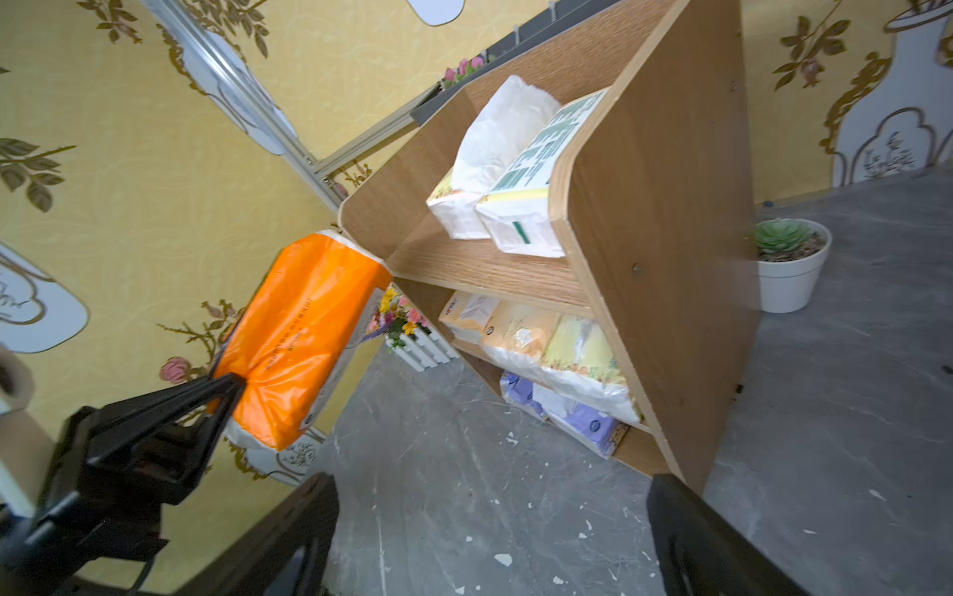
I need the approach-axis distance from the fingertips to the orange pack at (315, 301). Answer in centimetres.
16.6cm
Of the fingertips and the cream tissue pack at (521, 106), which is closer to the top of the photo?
the cream tissue pack at (521, 106)
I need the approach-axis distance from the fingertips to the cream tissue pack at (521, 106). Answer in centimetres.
26.8cm
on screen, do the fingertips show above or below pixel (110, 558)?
above
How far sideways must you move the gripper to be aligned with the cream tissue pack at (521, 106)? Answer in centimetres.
2.7cm to the right
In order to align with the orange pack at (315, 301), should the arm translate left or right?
left
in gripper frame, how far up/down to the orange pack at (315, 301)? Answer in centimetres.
2.8cm down
